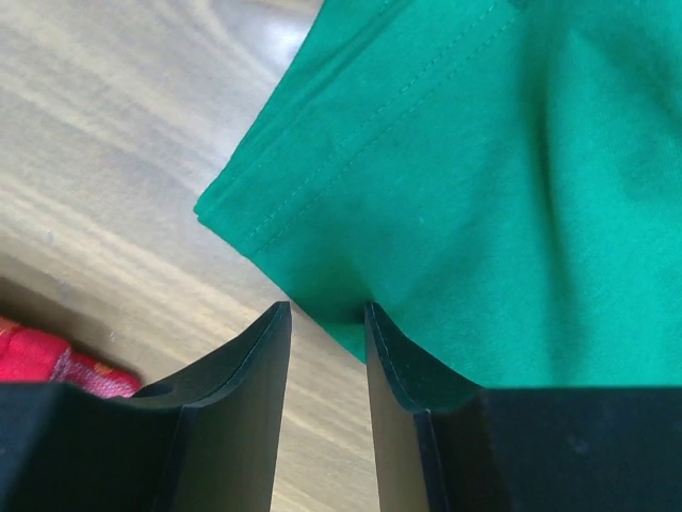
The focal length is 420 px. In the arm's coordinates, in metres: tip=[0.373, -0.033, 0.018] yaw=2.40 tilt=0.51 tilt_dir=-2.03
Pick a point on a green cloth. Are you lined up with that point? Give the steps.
Green cloth: pixel (460, 164)
Going straight down, the gripper lands at: (329, 304)
Offset right in the picture ≈ 0.043 m
Offset up in the picture ≈ 0.053 m
Picture right, in the arm's axes = (cos(yaw), sin(yaw)) = (cos(2.40), sin(2.40)) = (-0.737, 0.675)
Picture up, in the arm's axes = (-sin(yaw), cos(yaw)) = (-0.675, -0.737)
Move = offset right × picture right + offset up × picture up = 0.043 × (-0.737, 0.675) + 0.053 × (-0.675, -0.737) = (-0.067, -0.010) m
Target = tip + move = (0.373, -0.033) + (-0.067, -0.010) = (0.306, -0.043) m
Length of the move = √((-0.067)² + (-0.010)²) = 0.068 m
Lined up (within 0.02 m)? 0.068 ≥ 0.02, so no
